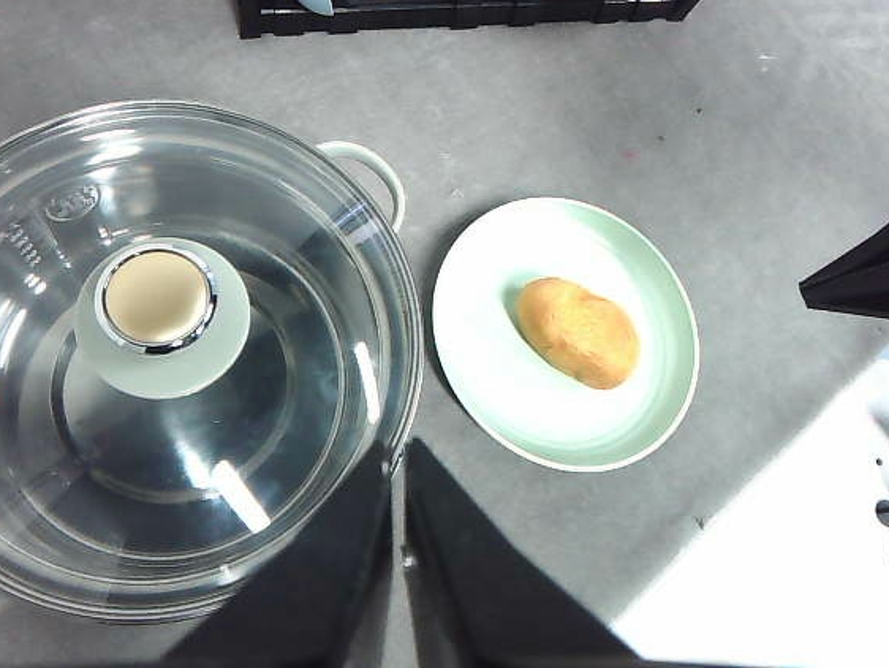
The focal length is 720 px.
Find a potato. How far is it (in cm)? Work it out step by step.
Position in the image: (582, 331)
Edges: (517, 302), (636, 361)
Size in the image = √((636 − 517)² + (361 − 302)²) = 133 px
True size ≈ 9.0 cm
Depth = focal length × true size ÷ size in the image = 720 × 9.0 ÷ 133 = 48.7 cm
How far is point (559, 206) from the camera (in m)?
0.56
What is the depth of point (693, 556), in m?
0.51
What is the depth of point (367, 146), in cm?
56.2
